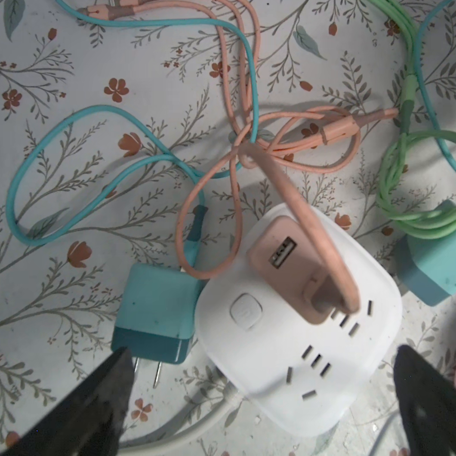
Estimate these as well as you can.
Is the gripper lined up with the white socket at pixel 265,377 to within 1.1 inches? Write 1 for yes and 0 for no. 0
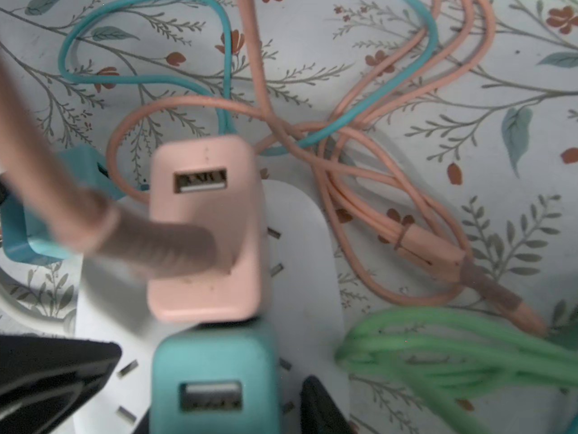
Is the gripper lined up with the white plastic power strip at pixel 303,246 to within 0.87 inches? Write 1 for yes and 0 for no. 0
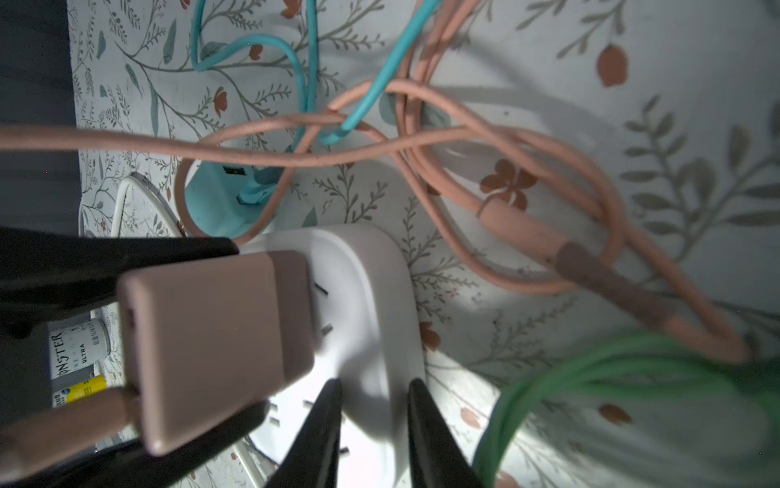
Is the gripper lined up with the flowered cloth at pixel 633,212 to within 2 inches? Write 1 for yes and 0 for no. 0
